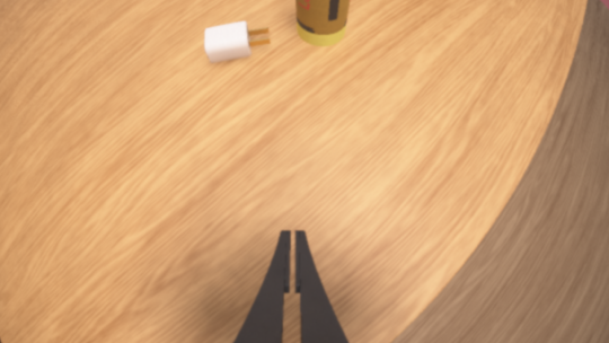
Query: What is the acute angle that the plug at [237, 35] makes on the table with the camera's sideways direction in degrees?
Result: Approximately 8 deg
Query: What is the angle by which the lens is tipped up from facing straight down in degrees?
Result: Approximately 15 deg
